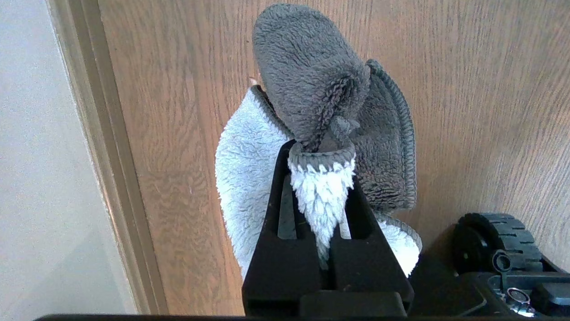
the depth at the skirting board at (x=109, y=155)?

0.420 m

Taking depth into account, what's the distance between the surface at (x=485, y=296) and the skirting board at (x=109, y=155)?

0.516 m

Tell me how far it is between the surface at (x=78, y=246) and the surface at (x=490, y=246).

0.591 m

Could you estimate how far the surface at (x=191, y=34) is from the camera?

0.413 m

